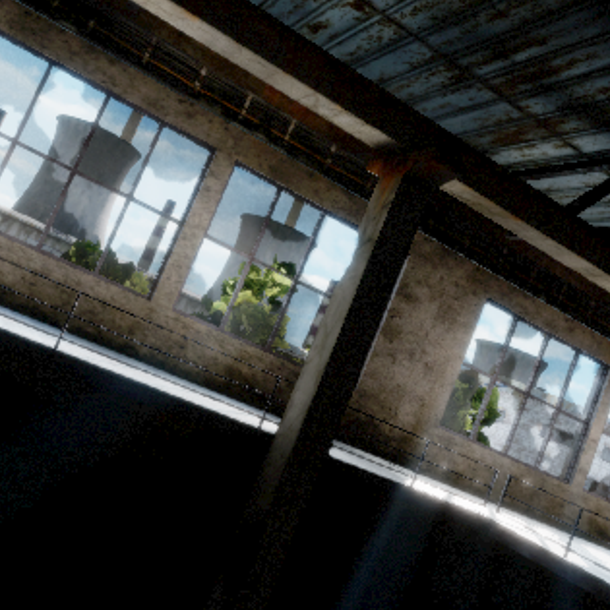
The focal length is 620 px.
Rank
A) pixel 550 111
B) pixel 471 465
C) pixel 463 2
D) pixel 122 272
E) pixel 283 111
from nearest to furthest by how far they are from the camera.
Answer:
1. pixel 463 2
2. pixel 550 111
3. pixel 283 111
4. pixel 471 465
5. pixel 122 272

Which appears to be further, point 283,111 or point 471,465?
point 471,465

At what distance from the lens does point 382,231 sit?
753 centimetres

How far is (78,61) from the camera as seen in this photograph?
837cm

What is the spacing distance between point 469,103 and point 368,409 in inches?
211

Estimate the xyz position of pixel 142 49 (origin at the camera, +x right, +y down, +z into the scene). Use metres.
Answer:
(-2.44, -3.83, 8.74)

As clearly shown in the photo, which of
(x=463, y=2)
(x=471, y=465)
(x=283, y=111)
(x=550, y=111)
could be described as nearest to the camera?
(x=463, y=2)

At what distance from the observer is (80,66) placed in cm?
840

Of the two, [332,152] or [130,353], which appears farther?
[332,152]

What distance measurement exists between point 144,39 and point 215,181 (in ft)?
7.81

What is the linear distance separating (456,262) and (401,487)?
16.1 ft

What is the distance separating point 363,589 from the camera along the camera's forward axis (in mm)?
11821

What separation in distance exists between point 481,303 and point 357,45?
5.69m

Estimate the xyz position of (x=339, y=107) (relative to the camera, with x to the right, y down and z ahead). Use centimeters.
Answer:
(35, -227, 710)

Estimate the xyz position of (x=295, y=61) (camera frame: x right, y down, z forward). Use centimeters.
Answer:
(-14, -270, 674)

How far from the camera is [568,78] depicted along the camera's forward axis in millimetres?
8338

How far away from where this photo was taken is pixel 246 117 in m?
9.68

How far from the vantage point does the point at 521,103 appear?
9218 millimetres

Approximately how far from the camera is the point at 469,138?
1072 cm

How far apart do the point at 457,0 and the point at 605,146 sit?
3506 millimetres

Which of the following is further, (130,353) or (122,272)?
(122,272)

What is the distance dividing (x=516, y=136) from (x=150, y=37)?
5.83 m

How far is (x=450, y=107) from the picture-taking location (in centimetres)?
993
